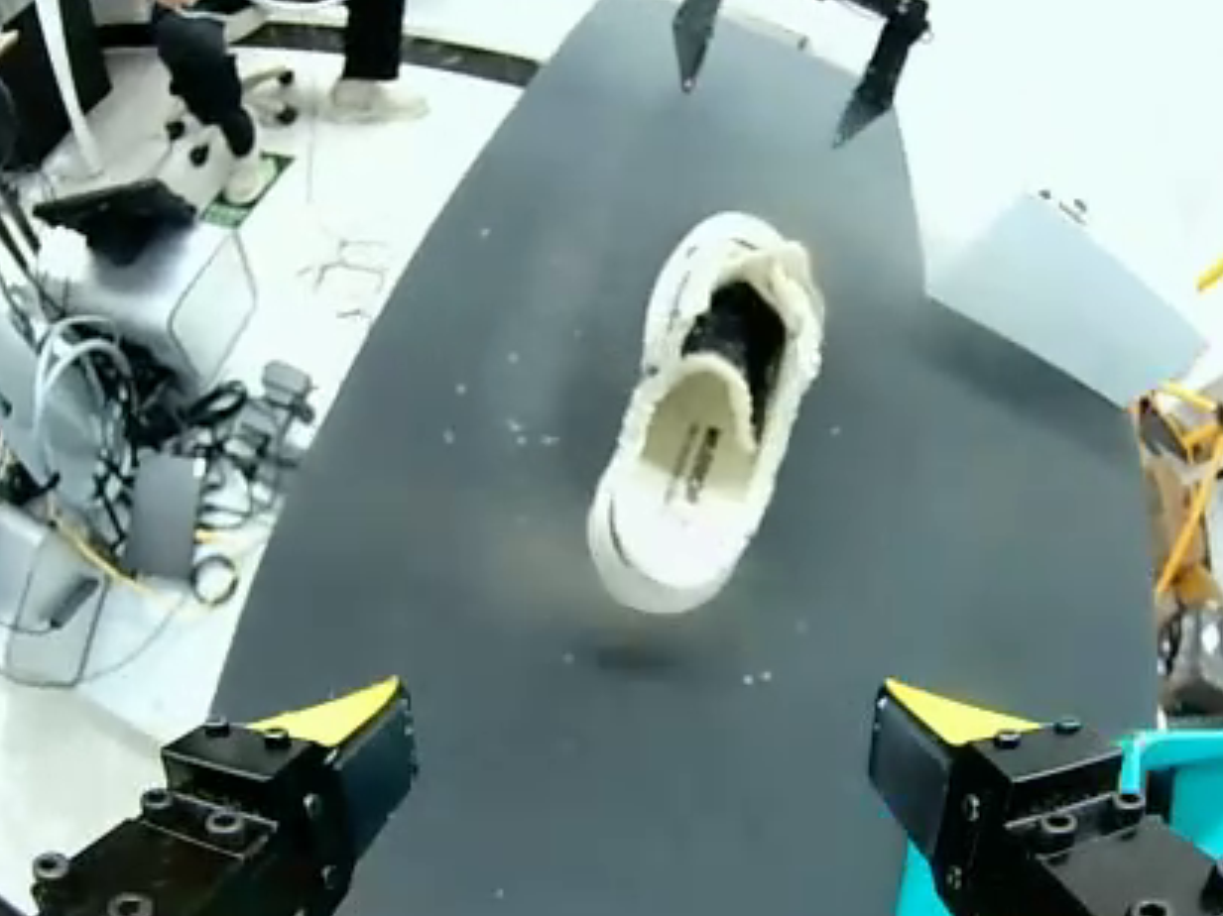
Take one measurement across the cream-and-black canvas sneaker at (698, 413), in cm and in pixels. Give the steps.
Real size ~ 7.9 cm
Opposite edges: (633, 395), (791, 440)
Size in pixels = sqrt((791 - 633)**2 + (440 - 395)**2) = 164 px
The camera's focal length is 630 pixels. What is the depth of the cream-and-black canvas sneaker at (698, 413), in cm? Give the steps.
Depth = focal length * real size / size in pixels = 630 * 7.9 / 164 = 30.3 cm
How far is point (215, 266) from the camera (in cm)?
81.5
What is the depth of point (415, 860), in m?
0.237
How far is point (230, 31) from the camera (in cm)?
110.5
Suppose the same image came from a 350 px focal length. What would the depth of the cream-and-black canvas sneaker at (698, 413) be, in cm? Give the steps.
Depth = focal length * real size / size in pixels = 350 * 7.9 / 164 = 16.9 cm
